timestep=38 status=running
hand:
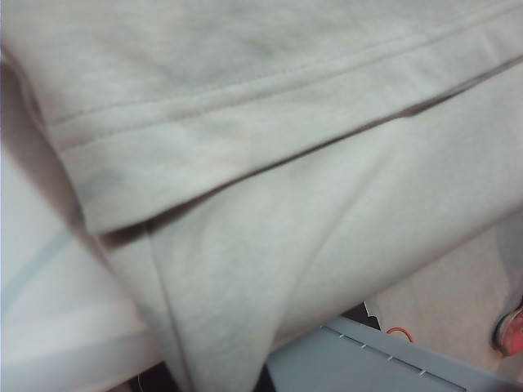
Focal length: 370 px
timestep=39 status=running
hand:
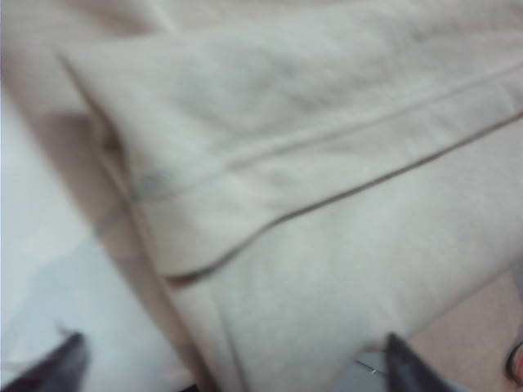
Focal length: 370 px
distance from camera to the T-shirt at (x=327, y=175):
13.4 cm
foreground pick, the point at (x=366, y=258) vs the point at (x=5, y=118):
the point at (x=5, y=118)
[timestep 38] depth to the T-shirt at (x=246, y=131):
11.9 cm
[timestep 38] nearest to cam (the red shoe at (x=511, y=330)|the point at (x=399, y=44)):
the point at (x=399, y=44)
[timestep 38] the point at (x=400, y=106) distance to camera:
14.0 cm
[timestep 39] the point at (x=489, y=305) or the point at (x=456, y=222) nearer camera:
the point at (x=456, y=222)
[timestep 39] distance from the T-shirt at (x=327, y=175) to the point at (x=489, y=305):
119.0 cm
